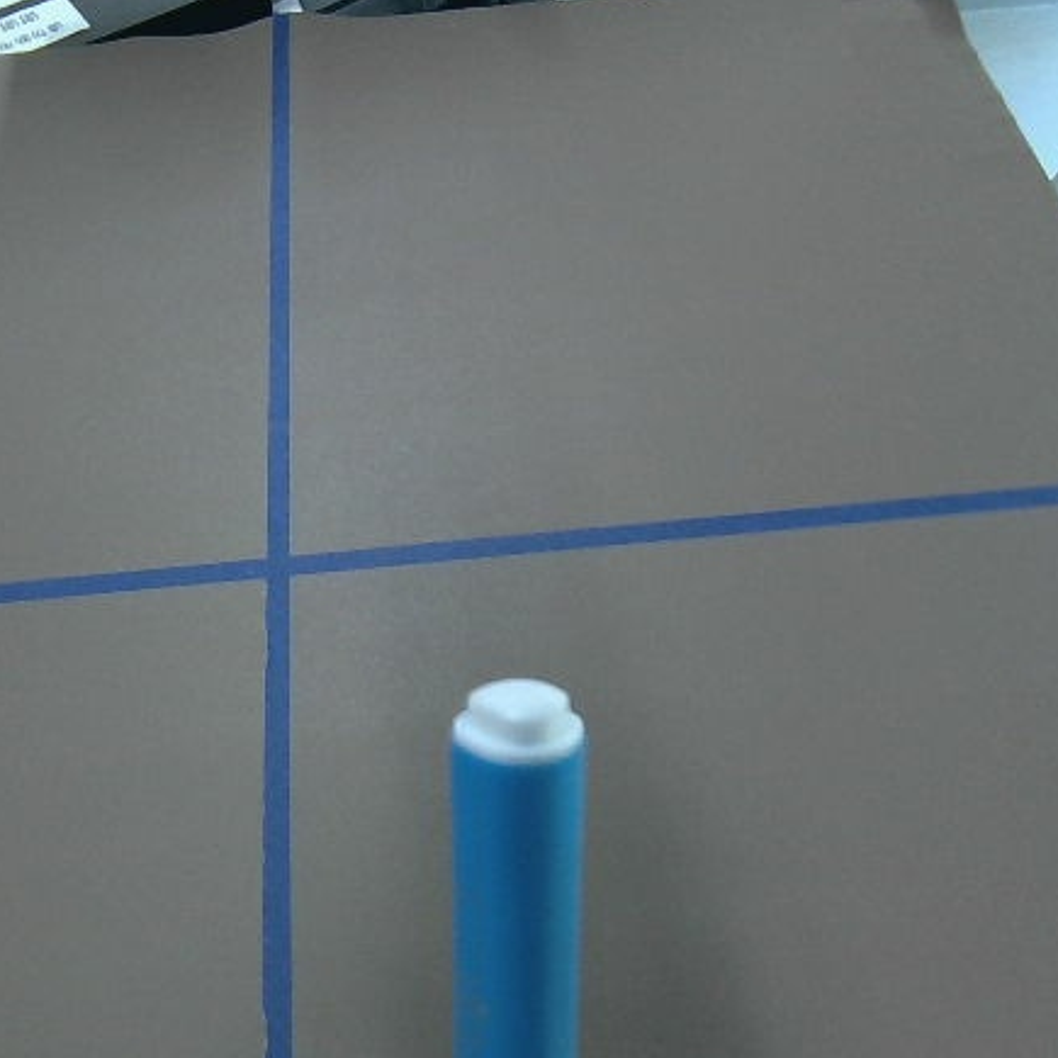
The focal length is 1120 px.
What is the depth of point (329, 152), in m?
0.641
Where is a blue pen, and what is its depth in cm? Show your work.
Position in the image: (519, 740)
Edge pixels: (456, 916), (580, 916)
Size in the image = 580 - 456 = 124 px
Real size ≈ 1.5 cm
Depth = focal length × real size / size in the image = 1120 × 1.5 / 124 = 13.5 cm
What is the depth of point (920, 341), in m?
0.533
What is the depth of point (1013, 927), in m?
0.384
